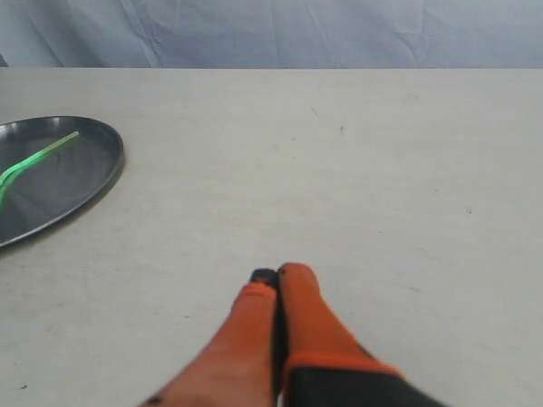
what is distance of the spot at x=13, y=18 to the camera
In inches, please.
Roughly 34.1 in
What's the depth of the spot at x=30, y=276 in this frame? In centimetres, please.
Roughly 38.3 cm
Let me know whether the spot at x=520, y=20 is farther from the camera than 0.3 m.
Yes
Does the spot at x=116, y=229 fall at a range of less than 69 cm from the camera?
Yes
